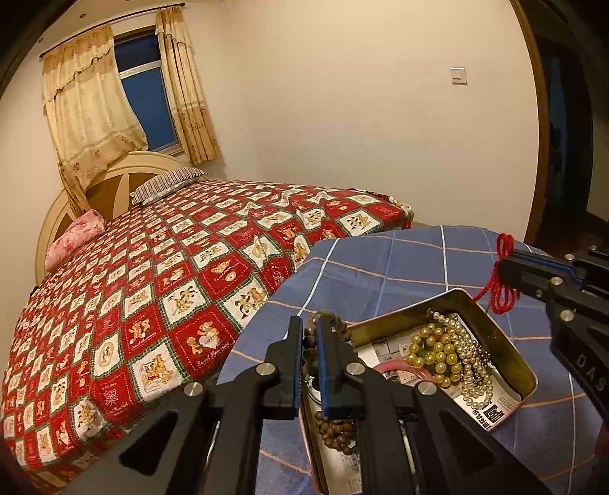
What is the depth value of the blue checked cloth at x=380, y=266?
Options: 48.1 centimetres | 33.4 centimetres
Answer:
33.4 centimetres
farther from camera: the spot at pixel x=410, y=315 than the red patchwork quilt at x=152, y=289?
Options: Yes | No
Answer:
No
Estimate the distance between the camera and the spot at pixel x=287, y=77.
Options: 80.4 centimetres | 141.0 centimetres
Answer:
141.0 centimetres
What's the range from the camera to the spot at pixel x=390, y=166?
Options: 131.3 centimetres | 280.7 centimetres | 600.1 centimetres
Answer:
131.3 centimetres
